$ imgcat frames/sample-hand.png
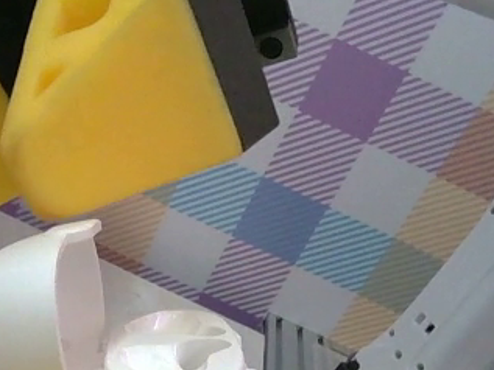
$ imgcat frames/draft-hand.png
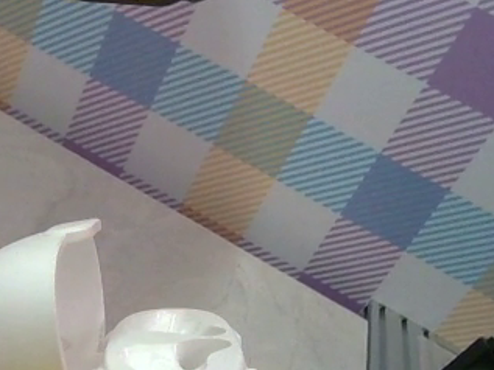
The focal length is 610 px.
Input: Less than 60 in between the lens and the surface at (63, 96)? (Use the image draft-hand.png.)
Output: Yes.
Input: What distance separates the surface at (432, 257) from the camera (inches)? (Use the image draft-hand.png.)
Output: 29.4 in.
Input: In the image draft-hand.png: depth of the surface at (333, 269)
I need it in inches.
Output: 30.4 in.
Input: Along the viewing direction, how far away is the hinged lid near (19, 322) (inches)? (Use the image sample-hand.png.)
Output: 2.6 in.
